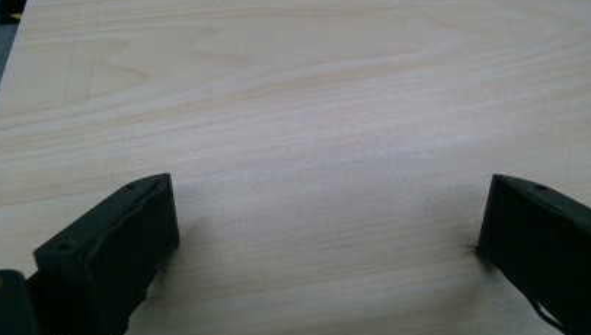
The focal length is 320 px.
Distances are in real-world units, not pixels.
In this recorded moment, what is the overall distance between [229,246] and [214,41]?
0.337ft

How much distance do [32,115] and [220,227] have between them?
0.101 meters

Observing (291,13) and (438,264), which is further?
(291,13)

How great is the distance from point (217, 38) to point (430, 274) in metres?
0.141

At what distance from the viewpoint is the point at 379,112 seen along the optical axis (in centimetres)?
13.6

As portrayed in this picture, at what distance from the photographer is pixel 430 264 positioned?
10.7 centimetres

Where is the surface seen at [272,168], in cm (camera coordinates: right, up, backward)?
(-0.9, 0.0, -12.5)

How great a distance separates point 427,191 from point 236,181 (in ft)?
0.239

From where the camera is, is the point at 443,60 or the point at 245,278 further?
the point at 443,60

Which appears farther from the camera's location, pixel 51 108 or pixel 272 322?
pixel 51 108

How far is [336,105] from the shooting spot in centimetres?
13.8

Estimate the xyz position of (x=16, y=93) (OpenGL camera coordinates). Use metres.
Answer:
(-0.126, 0.033, -0.144)

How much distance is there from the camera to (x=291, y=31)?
16.0 centimetres

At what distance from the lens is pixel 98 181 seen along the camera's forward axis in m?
0.122

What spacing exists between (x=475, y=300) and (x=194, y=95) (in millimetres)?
135

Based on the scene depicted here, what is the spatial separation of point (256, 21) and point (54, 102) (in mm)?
101

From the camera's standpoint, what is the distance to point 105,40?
159mm

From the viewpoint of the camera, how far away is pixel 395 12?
0.165 metres

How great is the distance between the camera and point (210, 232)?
0.373 feet

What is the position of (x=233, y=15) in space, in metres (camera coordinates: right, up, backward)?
(-0.032, 0.079, -0.166)

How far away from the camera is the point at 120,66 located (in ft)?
0.494
